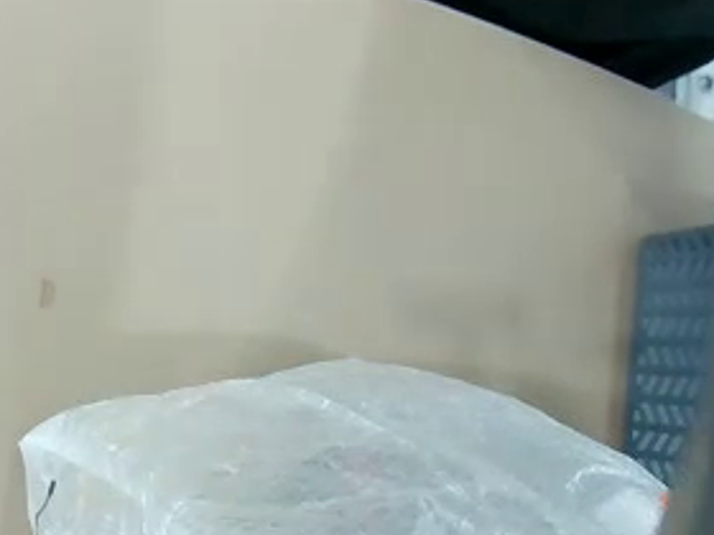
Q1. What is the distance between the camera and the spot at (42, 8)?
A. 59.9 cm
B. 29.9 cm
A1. B

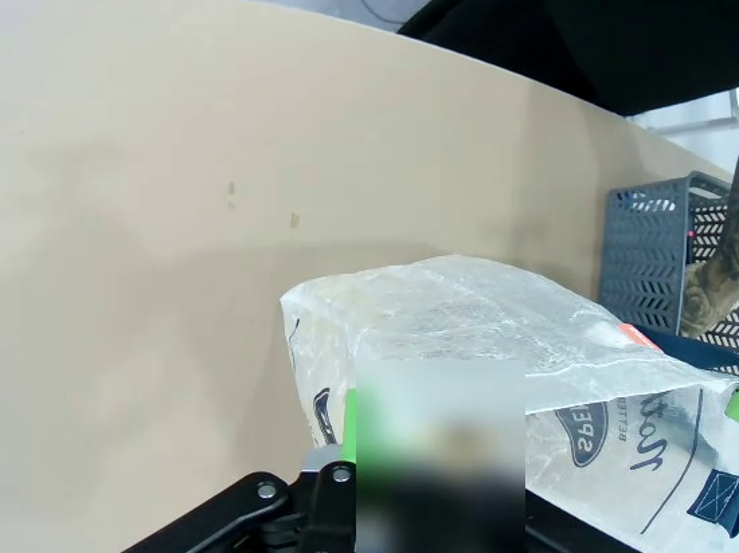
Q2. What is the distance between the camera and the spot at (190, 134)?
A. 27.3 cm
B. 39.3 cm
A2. A

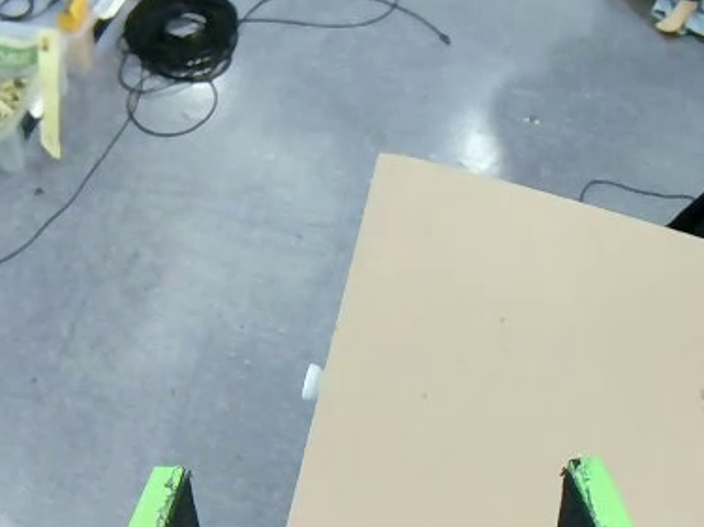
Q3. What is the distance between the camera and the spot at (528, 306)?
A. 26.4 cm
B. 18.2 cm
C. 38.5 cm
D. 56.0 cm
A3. D

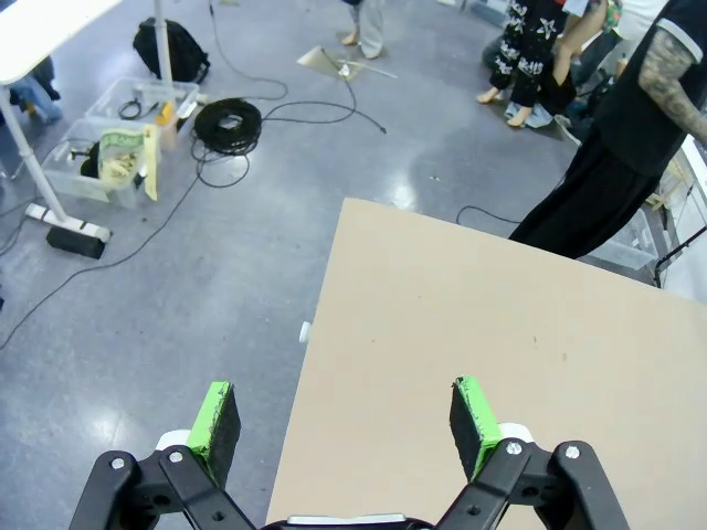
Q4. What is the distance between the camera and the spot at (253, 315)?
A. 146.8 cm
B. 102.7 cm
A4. A

